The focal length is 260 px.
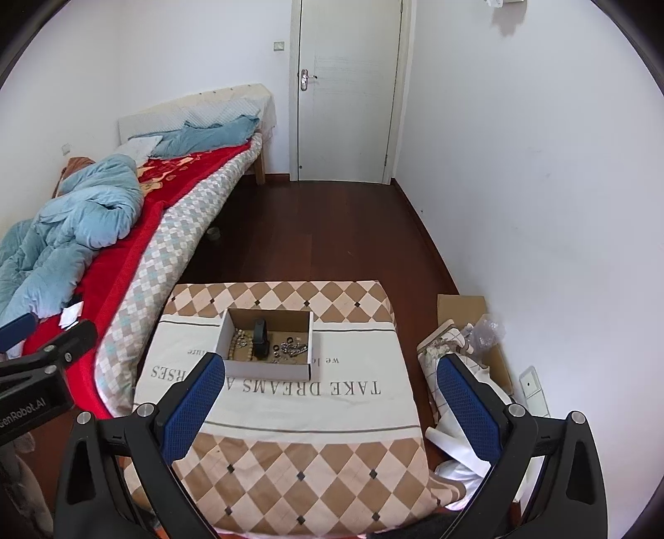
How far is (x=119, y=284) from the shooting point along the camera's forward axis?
548mm

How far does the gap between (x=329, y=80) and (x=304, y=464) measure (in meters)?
2.29

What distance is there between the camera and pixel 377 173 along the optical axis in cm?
222.1

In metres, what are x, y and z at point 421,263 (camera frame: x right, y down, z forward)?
(0.549, -0.114, 1.479)

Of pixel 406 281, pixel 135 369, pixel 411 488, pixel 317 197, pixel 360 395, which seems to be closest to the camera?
pixel 411 488

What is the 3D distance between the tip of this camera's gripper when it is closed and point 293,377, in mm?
363

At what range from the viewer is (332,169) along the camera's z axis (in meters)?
2.19

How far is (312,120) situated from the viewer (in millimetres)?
1853

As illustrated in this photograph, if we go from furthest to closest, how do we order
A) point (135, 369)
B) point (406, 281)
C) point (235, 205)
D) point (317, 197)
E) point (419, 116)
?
point (317, 197), point (235, 205), point (419, 116), point (406, 281), point (135, 369)

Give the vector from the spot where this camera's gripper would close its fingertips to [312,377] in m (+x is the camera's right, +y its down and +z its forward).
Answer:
(-0.037, 0.150, 0.347)

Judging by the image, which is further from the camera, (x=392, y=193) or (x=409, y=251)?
(x=392, y=193)

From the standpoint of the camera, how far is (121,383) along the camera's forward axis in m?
0.42

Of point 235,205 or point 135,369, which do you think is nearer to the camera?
point 135,369

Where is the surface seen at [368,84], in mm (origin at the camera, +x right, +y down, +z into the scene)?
(309, -1613, 1621)

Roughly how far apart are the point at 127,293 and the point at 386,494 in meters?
0.78

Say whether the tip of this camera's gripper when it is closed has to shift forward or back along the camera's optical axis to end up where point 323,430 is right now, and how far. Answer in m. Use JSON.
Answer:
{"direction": "forward", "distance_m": 0.270}

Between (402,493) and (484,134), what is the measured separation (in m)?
1.27

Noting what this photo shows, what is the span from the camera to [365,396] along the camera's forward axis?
450 millimetres

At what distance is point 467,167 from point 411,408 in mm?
1128

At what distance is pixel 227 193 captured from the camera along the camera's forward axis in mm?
1177

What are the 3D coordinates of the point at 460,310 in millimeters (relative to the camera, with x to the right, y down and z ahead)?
(497, 109, 890)

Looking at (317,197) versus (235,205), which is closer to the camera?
(235,205)

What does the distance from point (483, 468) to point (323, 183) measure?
2.33 m

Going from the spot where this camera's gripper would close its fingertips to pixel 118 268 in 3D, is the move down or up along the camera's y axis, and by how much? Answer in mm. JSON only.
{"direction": "up", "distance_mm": 80}

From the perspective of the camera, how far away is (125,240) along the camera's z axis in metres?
0.68

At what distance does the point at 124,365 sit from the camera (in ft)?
1.47

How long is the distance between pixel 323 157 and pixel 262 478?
7.524 feet
